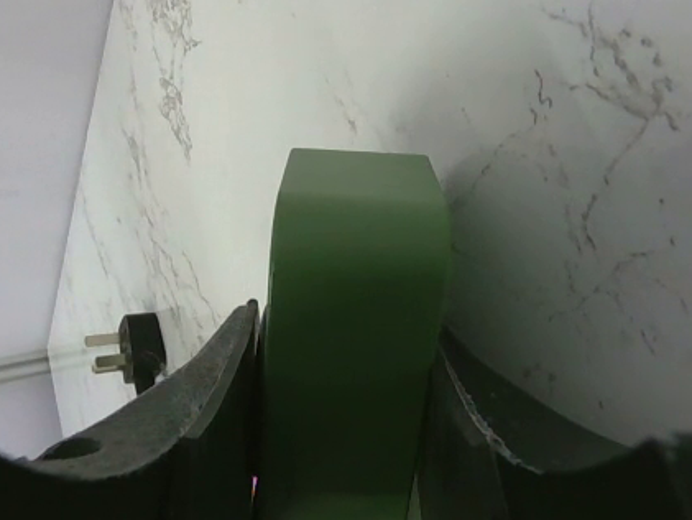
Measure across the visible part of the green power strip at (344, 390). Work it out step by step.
Real size: about 2.7 cm
Edges: (264, 385), (424, 395)
Size in the image = sqrt((424 - 264)^2 + (395 - 385)^2) = 160 px
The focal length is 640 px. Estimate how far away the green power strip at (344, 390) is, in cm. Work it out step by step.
Distance from the camera = focal length * real size / size in the image = 640 * 2.7 / 160 = 10.8 cm
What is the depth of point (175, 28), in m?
0.28
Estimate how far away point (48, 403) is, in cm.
92.1
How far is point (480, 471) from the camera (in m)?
0.07
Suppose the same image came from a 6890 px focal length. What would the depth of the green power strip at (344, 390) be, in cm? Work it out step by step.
Distance from the camera = focal length * real size / size in the image = 6890 * 2.7 / 160 = 116.3 cm
